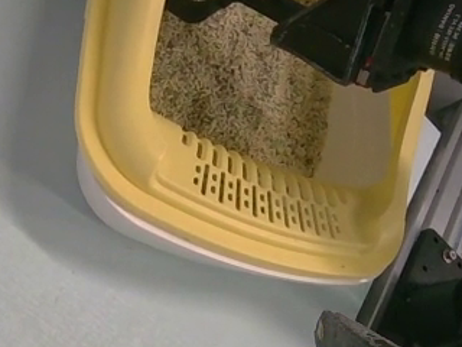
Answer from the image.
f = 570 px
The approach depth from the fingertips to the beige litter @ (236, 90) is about 333 millimeters.
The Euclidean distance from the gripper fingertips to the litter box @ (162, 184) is 207 millimeters.
